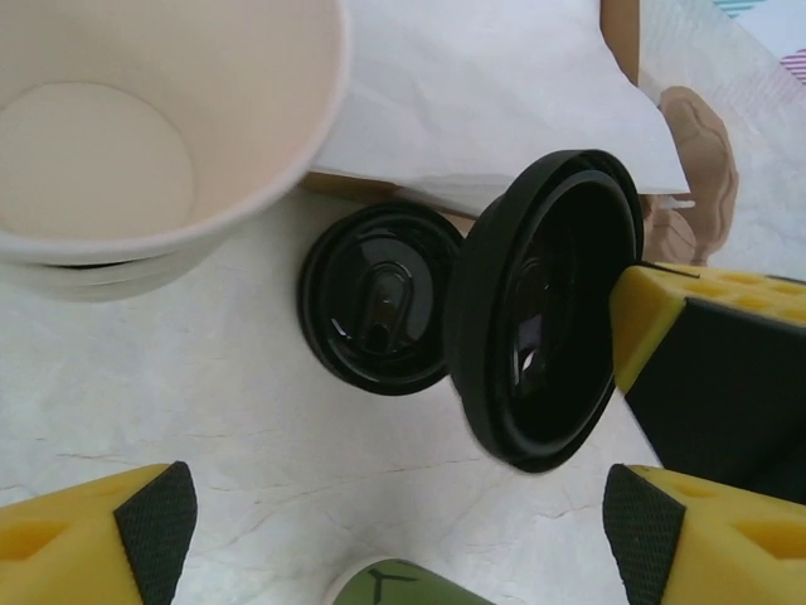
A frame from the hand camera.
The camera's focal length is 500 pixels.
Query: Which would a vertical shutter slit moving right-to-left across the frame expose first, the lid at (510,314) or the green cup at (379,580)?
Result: The lid.
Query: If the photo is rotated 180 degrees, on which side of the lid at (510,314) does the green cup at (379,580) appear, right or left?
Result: Right.
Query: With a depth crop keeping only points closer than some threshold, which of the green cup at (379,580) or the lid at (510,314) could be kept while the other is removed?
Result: The lid.
